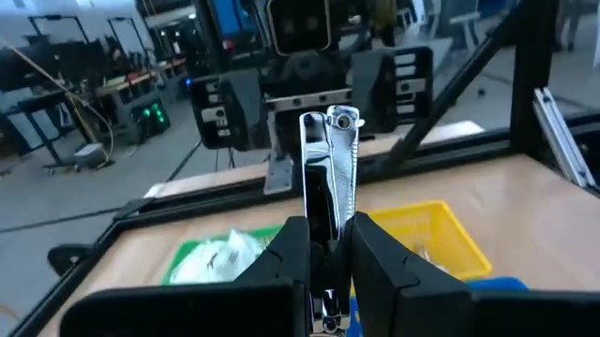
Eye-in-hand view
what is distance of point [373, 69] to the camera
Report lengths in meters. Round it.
About 0.21 m.

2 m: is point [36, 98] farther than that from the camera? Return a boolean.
True

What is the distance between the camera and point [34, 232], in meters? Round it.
About 2.56 m.

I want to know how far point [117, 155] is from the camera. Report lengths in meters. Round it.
About 3.97 m.

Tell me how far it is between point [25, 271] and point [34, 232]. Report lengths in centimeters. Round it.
About 64 cm.

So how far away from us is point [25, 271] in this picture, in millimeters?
About 2072 mm.

